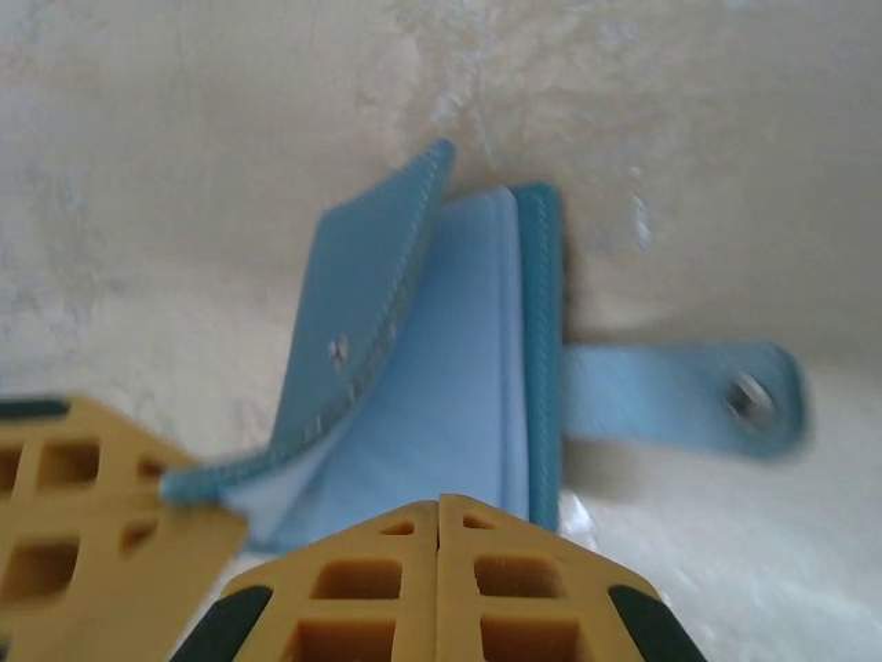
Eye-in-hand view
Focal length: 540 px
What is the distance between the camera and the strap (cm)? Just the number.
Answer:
11.2
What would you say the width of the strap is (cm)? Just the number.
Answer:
2.2
